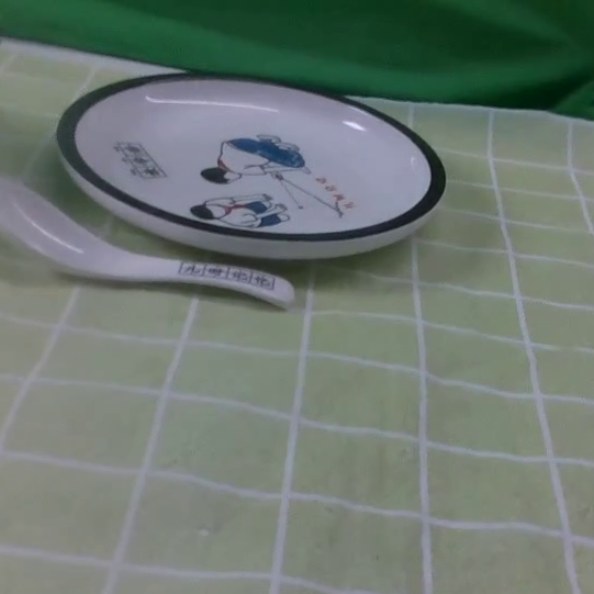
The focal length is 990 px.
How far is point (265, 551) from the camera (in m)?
0.312
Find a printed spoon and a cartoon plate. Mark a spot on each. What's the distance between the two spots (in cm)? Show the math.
Printed spoon: at (34, 223), depth ≈ 43.0 cm
Cartoon plate: at (254, 168), depth ≈ 50.0 cm
Difference in the image plane ≈ 9.9 cm
Depth difference = 50.0 - 43.0 = 7.0 cm
Distance = sqrt(difference in the image plane^2 + depth difference^2) = sqrt(9.9^2 + 7.0^2) = 12.1 cm
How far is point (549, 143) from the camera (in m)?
0.612
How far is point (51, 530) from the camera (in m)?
0.306
